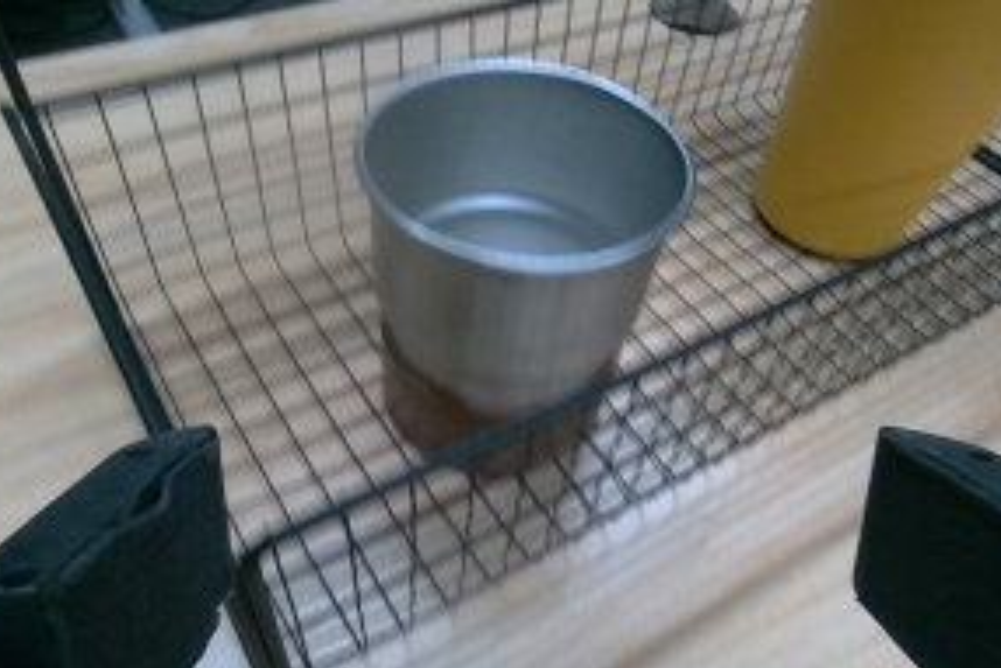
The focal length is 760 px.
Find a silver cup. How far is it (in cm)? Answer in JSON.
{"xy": [523, 166], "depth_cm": 21.8}
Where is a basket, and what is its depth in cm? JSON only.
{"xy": [190, 166], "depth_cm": 29.9}
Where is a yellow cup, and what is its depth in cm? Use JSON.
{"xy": [911, 75], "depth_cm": 22.5}
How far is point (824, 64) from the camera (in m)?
0.244
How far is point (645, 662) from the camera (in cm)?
19.3
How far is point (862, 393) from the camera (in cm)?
25.2
